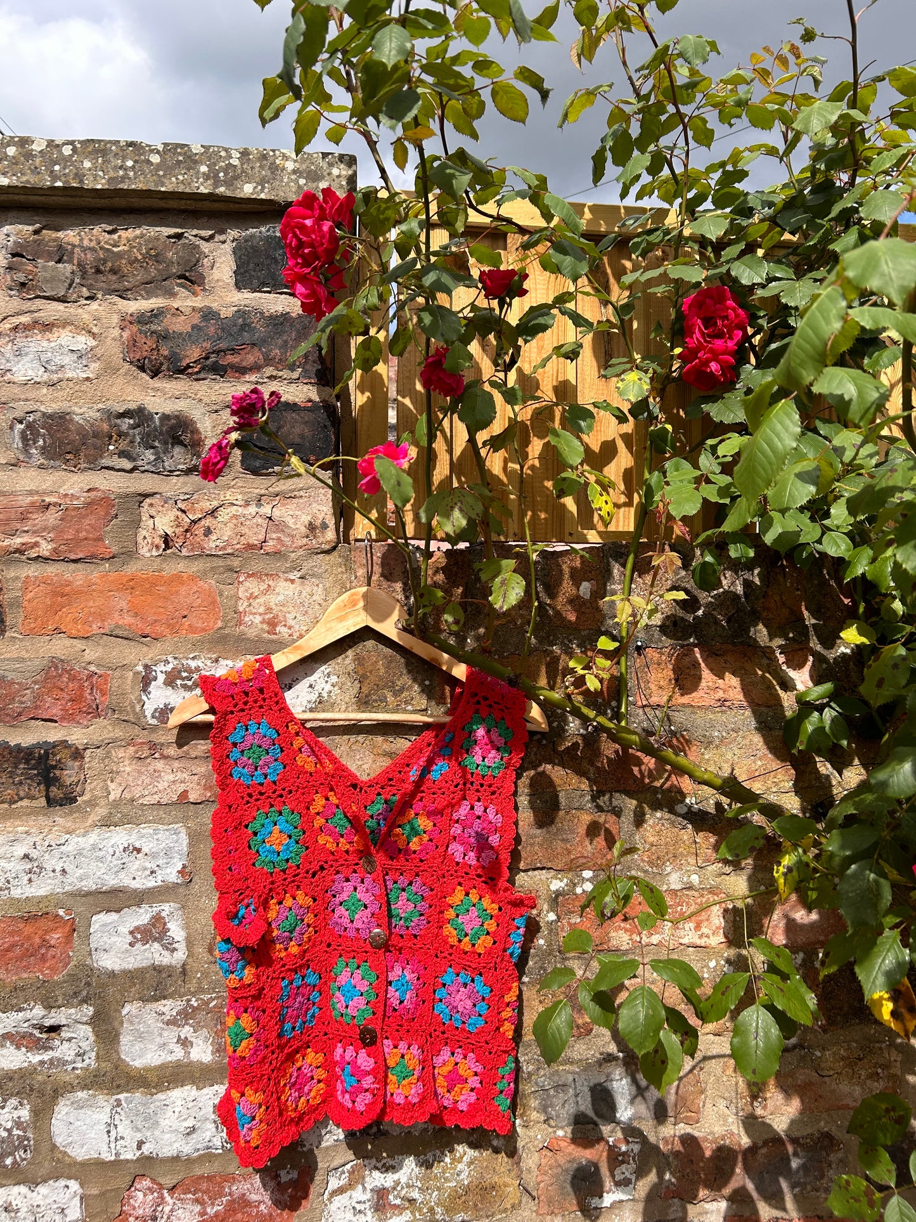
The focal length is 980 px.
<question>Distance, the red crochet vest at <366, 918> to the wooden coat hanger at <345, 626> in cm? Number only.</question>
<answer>33.7</answer>
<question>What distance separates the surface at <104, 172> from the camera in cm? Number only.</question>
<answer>113.5</answer>
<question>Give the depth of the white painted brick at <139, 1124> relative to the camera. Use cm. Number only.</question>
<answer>114.4</answer>
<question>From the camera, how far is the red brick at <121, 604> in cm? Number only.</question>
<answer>116.6</answer>
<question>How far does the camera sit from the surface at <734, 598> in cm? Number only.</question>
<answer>128.5</answer>
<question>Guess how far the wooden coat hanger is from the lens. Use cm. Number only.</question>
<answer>115.1</answer>
